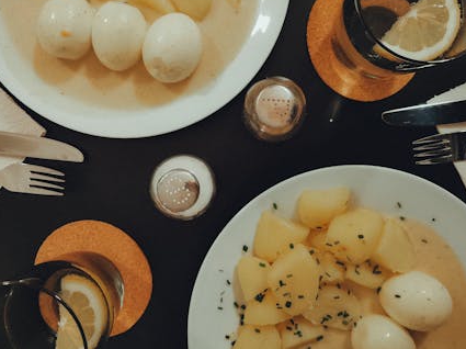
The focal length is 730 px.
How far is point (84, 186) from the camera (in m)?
0.585
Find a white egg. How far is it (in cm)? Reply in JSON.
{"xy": [416, 301], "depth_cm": 53.2}
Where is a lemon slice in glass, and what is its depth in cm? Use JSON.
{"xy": [427, 24], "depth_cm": 54.9}
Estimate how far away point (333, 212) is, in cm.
54.7
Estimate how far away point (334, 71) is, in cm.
58.3
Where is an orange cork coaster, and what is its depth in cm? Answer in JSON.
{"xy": [349, 58], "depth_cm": 57.2}
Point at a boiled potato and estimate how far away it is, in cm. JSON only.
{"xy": [295, 280], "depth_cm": 52.8}
